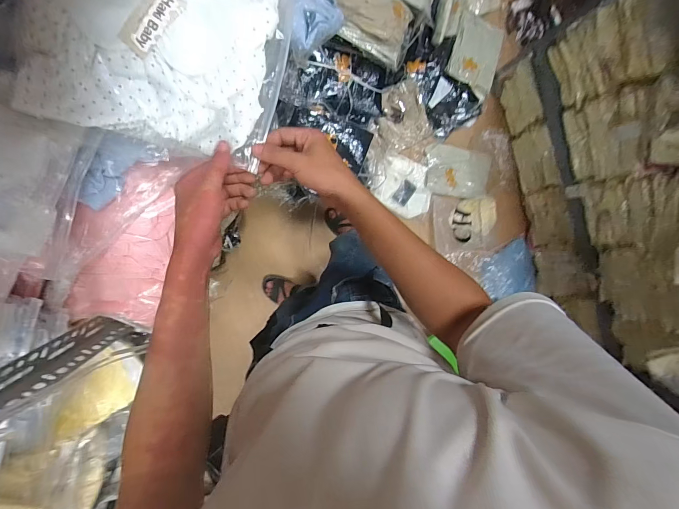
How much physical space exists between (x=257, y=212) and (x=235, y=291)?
0.354 meters

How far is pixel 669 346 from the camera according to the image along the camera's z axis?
0.911 m

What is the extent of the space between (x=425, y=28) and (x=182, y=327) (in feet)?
4.270

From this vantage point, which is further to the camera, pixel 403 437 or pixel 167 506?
pixel 167 506

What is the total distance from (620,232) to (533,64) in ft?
2.024

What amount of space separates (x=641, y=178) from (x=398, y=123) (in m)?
0.786

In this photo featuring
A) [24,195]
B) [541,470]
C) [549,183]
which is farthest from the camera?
[549,183]

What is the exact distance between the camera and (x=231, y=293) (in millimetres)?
1417

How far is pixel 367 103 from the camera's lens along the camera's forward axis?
3.454 ft

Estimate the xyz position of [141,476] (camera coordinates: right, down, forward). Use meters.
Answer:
(-0.196, 0.219, 0.330)

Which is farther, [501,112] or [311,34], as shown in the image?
[501,112]

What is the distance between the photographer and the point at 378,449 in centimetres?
22.0

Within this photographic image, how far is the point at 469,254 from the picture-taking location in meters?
1.405

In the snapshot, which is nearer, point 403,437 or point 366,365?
point 403,437

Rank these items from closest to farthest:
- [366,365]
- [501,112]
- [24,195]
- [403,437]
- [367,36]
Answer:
[403,437] < [366,365] < [24,195] < [367,36] < [501,112]

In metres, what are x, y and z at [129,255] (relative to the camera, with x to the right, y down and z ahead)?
(-0.330, 0.003, 0.527)

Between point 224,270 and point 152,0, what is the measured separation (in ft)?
3.555

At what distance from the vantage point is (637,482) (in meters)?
0.158

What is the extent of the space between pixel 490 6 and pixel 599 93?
0.648m

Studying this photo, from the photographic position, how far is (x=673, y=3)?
700 mm

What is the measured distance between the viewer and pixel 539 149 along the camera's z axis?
122.8cm

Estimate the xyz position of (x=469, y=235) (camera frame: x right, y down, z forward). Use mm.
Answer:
(541, -80, 1387)

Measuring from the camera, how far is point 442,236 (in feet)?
4.533
